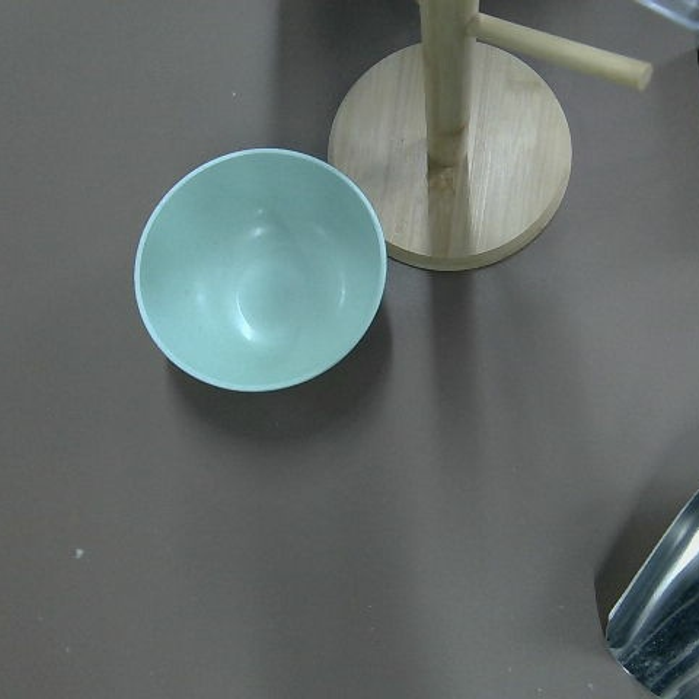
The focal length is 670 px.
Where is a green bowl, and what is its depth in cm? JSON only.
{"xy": [262, 258], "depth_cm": 40.7}
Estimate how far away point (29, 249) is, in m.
0.43
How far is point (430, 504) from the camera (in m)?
0.39
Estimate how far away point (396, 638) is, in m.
0.37
